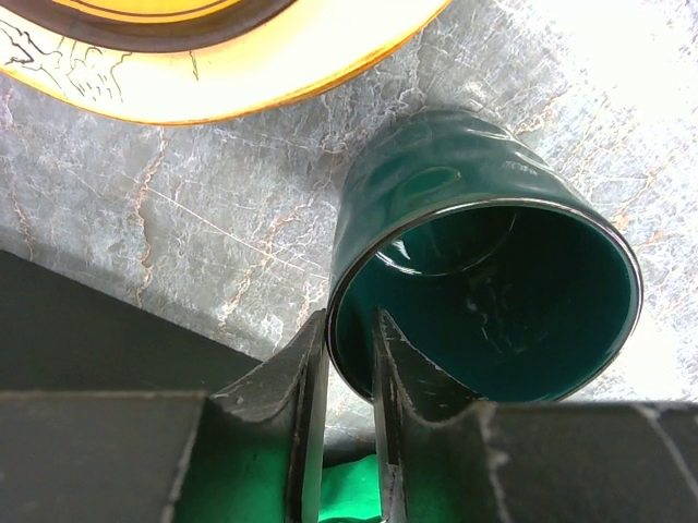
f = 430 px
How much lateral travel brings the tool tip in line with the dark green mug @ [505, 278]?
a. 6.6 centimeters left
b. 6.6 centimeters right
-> b
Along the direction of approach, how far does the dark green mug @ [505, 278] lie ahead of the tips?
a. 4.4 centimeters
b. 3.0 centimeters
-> b
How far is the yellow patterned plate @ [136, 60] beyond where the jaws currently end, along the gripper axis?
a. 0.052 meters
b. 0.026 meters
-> a
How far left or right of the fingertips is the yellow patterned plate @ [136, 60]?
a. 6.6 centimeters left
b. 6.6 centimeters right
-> a
